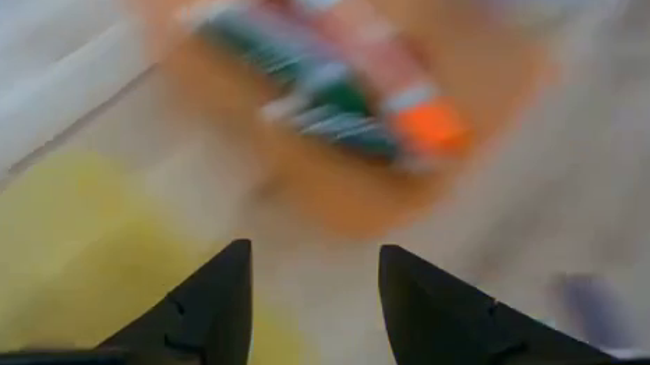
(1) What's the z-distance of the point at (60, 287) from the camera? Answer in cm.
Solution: 19.9
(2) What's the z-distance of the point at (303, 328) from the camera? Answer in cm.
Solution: 21.6
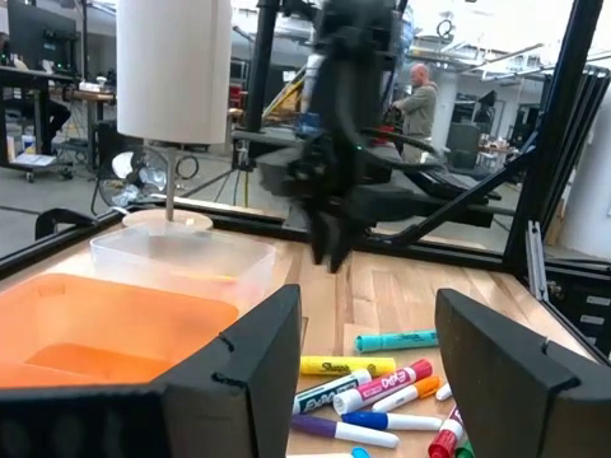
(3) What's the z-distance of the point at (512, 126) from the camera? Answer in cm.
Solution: 409.1
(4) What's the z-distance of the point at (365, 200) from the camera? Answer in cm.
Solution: 32.0
